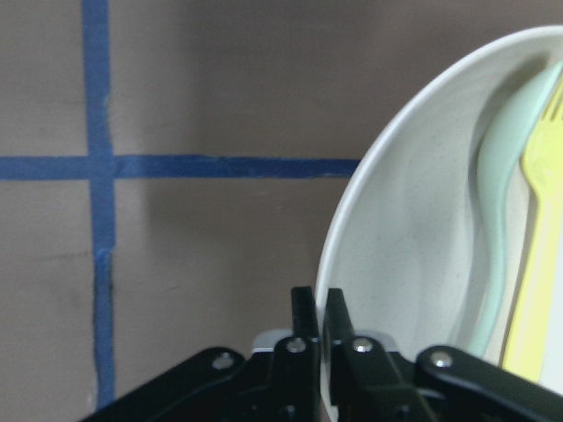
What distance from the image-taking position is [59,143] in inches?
6.96

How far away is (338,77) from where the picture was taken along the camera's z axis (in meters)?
0.199

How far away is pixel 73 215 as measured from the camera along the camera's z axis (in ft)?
0.607

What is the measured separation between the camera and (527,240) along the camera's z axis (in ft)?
0.675

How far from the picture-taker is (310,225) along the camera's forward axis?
0.215 meters

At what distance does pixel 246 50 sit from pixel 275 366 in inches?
5.36

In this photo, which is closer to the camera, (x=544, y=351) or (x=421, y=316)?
(x=421, y=316)

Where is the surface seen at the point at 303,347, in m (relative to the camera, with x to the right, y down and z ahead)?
(0.006, 0.036, 0.112)

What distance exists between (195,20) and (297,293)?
0.390 feet

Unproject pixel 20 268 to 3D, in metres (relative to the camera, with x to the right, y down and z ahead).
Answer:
(-0.112, 0.025, 0.185)

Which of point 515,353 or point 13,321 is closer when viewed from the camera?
point 13,321

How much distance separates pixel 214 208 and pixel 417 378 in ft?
0.405

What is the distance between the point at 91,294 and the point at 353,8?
176 millimetres

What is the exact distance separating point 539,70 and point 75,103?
0.189 metres

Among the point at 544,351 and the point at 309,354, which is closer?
the point at 309,354

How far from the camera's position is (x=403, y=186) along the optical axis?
17.3 cm

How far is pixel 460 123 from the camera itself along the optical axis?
172mm

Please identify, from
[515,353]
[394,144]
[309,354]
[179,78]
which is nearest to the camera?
[309,354]

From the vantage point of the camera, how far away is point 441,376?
3.92 inches

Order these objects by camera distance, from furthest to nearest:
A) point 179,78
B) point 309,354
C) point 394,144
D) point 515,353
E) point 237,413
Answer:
1. point 515,353
2. point 179,78
3. point 394,144
4. point 309,354
5. point 237,413

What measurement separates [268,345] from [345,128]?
0.125 metres

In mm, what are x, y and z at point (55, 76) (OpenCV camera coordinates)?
(-89, -53, 170)

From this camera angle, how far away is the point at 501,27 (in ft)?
0.699
